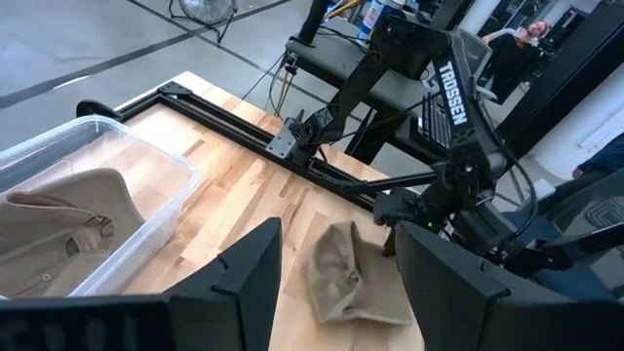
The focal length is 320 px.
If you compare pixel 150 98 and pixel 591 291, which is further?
pixel 591 291

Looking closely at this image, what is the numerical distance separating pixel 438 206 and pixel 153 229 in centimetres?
41.4

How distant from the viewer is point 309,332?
518 millimetres

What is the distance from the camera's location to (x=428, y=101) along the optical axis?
1.222m

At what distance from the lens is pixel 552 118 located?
56.9 cm

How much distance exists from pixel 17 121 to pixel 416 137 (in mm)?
1853

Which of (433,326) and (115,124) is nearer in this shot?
(433,326)

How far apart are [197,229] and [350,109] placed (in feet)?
1.214

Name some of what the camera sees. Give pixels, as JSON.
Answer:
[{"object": "person", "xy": [534, 31]}]

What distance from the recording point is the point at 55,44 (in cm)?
204.9

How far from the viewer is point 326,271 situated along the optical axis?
1.993 ft

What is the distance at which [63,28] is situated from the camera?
2.210 meters

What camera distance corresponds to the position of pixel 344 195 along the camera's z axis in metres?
0.800

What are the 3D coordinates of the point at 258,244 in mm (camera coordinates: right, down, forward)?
(-15, 17, 84)

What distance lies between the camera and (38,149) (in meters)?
0.437

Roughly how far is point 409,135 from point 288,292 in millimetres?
698

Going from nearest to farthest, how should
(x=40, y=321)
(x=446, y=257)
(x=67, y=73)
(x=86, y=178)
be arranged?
1. (x=40, y=321)
2. (x=446, y=257)
3. (x=86, y=178)
4. (x=67, y=73)

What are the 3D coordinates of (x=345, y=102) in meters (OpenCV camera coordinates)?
(0.060, -0.148, 0.616)
